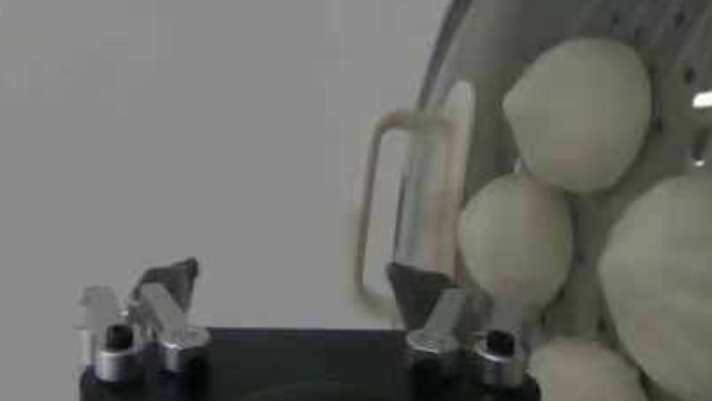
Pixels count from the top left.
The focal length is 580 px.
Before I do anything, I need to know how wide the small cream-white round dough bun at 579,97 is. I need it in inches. 2.5
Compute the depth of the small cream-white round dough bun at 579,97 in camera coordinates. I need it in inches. 10.6
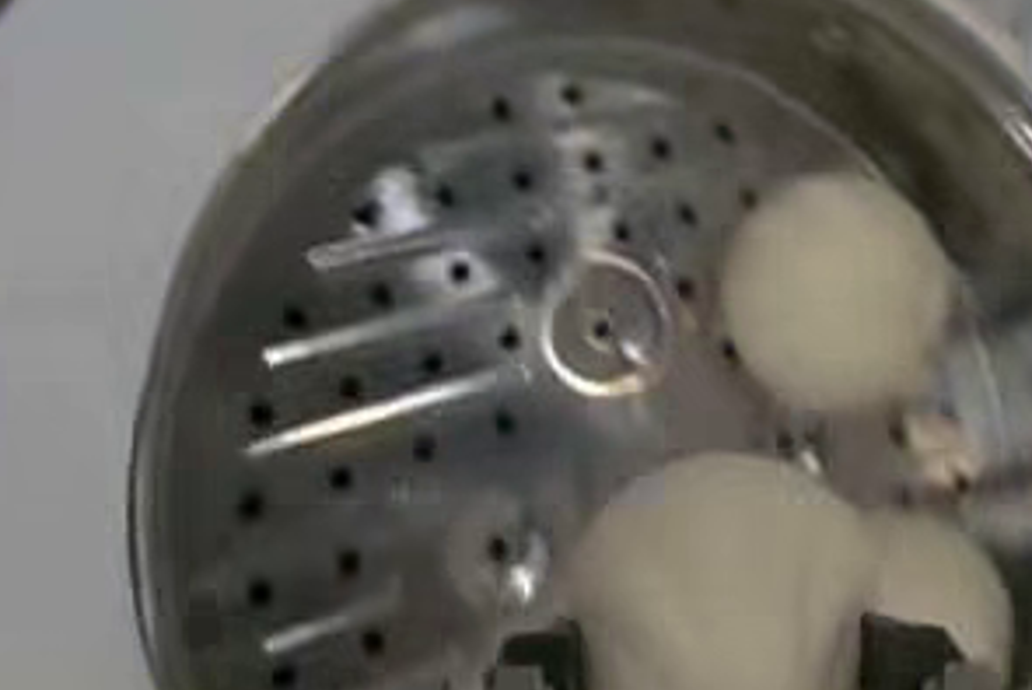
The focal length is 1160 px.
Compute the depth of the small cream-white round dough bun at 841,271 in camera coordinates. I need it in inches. 13.5
